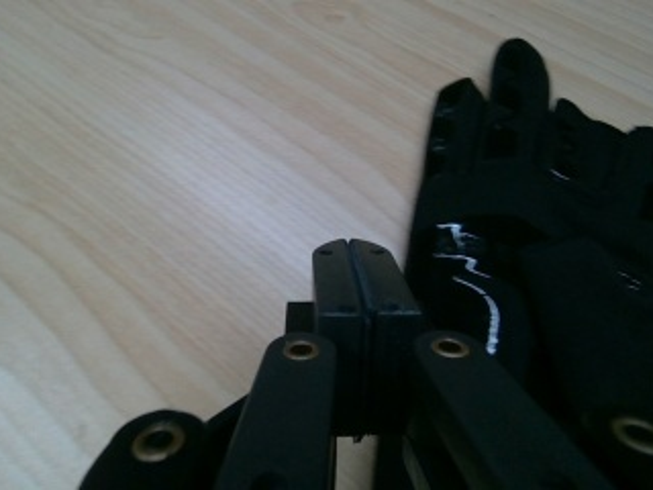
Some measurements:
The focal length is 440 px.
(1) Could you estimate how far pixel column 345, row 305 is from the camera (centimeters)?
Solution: 7.9 cm
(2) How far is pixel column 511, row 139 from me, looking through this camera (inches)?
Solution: 6.8 in
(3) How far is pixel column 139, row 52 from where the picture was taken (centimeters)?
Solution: 20.2 cm
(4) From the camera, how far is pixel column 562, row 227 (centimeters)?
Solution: 15.1 cm
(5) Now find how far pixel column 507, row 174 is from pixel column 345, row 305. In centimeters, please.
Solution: 11.1 cm
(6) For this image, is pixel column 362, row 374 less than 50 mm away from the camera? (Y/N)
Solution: N
